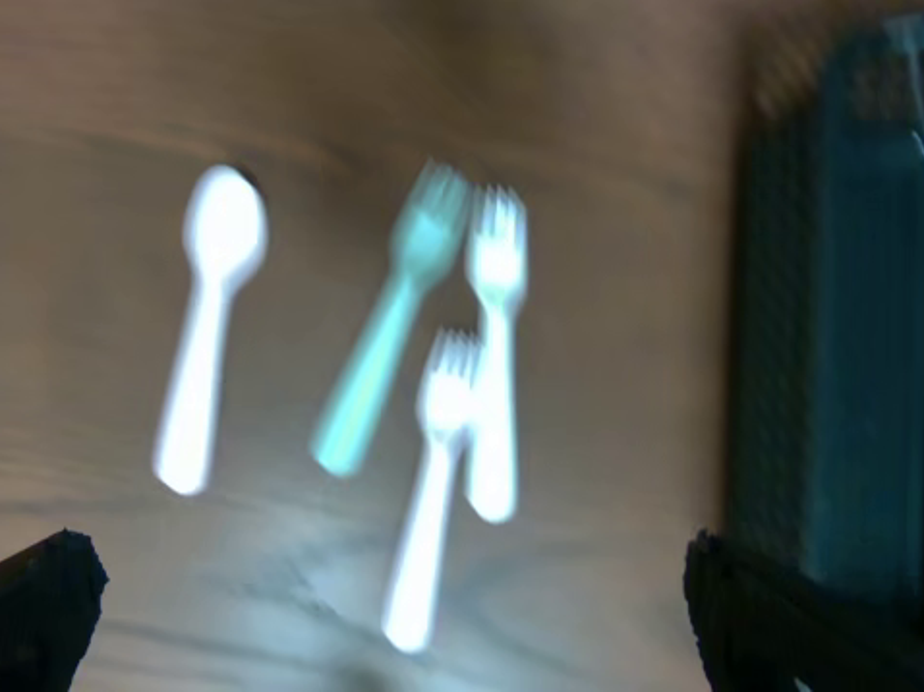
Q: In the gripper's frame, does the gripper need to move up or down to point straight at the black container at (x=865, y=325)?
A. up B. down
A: B
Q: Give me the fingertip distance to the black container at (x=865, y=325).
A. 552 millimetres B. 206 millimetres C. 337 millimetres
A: C
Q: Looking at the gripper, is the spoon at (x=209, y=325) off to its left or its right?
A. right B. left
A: B
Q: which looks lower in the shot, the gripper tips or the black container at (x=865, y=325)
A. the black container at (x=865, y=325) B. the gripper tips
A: B
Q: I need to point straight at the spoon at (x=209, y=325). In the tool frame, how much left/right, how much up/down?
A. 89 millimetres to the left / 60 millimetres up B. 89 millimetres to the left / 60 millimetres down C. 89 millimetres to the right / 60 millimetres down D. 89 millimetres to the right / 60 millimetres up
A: B
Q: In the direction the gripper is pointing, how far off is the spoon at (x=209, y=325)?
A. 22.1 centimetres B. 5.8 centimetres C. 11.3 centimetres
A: A
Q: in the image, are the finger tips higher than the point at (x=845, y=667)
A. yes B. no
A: A
